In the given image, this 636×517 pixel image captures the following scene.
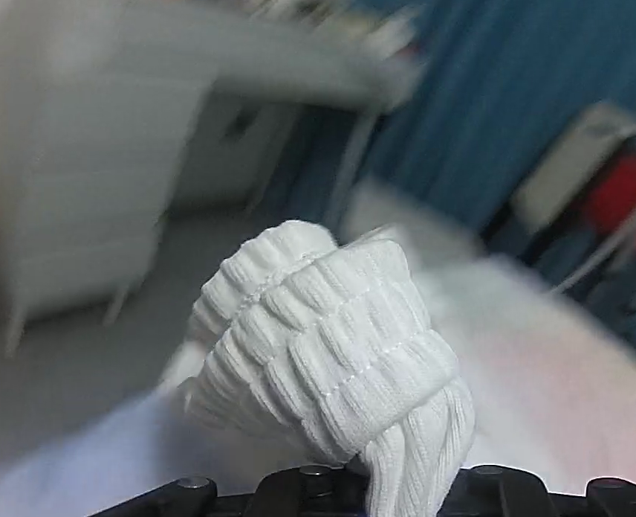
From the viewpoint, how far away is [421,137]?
5.911ft

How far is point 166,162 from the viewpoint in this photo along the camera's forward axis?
1142 mm

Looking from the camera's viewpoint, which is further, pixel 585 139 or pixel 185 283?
pixel 185 283

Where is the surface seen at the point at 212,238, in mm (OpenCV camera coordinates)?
(-349, -69, 1809)

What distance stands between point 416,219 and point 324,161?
601 mm

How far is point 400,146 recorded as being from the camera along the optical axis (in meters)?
1.85

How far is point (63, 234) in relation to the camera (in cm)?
102.1

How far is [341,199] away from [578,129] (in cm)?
85.5

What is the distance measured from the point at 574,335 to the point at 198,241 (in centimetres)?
136.2

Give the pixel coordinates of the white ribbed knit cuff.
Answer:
(332, 349)

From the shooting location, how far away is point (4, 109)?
91.1 centimetres

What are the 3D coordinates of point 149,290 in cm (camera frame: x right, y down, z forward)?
(-45.8, 7.9, 145.1)

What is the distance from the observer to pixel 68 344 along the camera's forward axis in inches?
46.06

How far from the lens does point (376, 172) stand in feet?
6.26

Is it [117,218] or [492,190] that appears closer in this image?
[117,218]

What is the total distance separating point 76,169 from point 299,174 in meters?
1.14

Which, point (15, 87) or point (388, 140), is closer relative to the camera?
point (15, 87)

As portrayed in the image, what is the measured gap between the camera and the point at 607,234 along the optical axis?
4.497 feet
